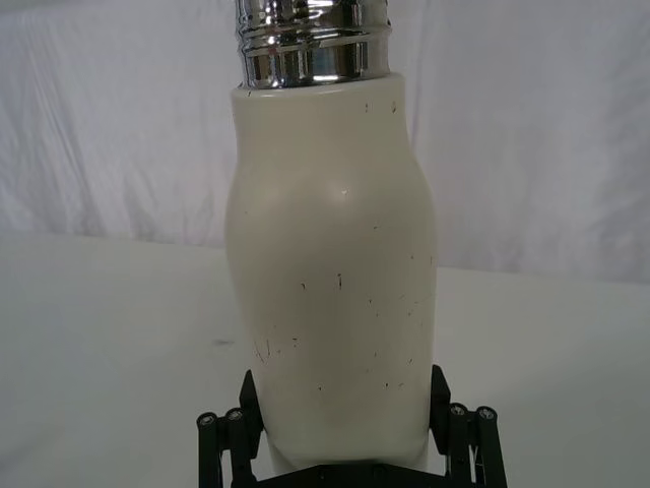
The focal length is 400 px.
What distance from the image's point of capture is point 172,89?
0.502m

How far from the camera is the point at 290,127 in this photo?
9.9 cm

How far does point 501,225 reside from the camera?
441 millimetres

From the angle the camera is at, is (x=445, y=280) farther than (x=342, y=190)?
Yes

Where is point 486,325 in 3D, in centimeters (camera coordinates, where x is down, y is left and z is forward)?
(6.5, -13.5, 34.2)

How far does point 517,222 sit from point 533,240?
0.028 metres

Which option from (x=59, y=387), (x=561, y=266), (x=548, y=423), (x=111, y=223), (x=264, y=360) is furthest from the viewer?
(x=111, y=223)

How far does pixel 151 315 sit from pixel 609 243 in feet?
1.579

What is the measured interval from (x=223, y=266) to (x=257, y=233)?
40.7 centimetres

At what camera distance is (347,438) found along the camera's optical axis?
135 millimetres

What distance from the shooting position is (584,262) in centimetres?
43.2

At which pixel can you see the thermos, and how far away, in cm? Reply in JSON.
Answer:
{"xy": [334, 284], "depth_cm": 10.8}

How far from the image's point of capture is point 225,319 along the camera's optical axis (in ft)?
1.274

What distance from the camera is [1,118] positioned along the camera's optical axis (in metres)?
0.616

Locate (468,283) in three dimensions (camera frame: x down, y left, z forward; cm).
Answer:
(3.3, -14.2, 40.8)

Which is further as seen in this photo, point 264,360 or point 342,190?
point 264,360

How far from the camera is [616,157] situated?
14.92 inches
